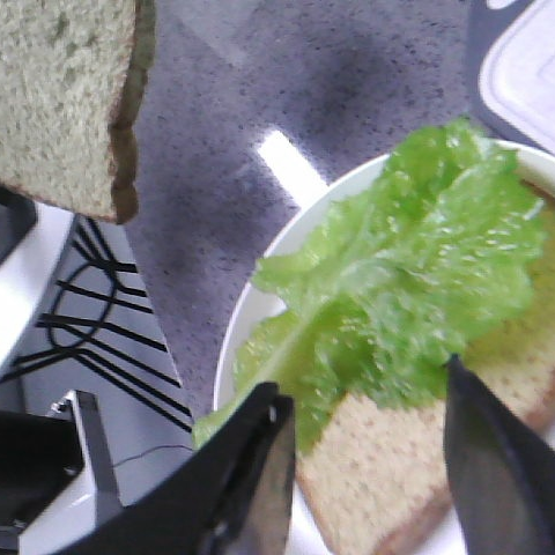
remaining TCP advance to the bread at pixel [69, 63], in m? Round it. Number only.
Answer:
0.14
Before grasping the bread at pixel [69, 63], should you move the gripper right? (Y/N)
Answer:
N
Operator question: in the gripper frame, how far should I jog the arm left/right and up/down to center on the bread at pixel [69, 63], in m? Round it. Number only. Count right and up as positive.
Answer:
[-0.12, 0.07]
